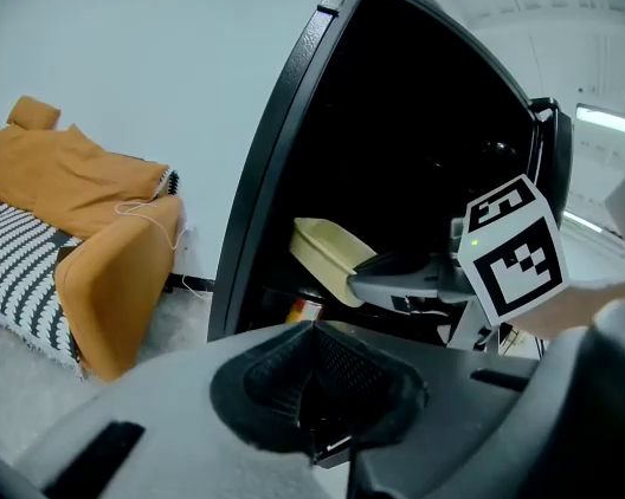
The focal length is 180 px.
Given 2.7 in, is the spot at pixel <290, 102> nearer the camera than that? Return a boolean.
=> False
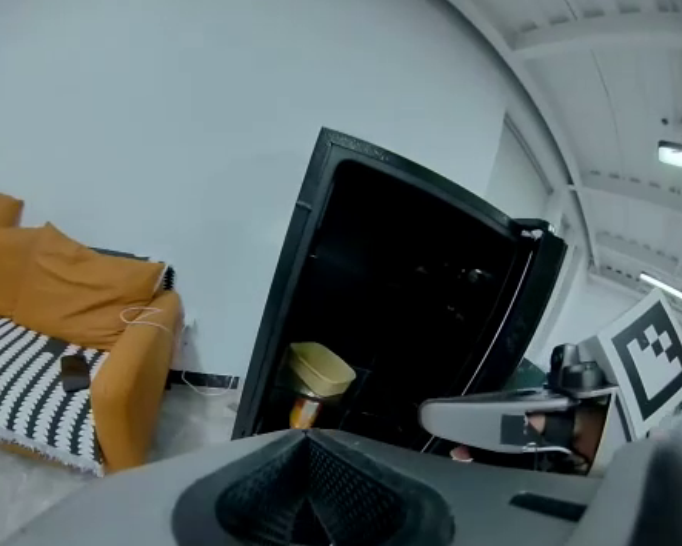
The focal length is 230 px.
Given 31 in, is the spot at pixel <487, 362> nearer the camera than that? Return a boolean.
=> True
